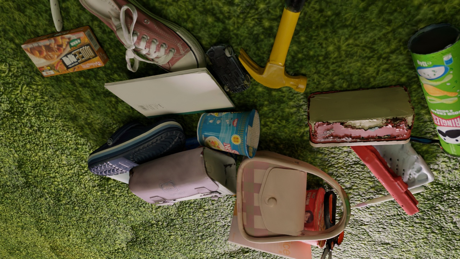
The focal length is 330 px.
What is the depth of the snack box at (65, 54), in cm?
64.2
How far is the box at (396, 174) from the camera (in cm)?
65.8
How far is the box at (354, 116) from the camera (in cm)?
57.6
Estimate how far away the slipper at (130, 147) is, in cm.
74.6
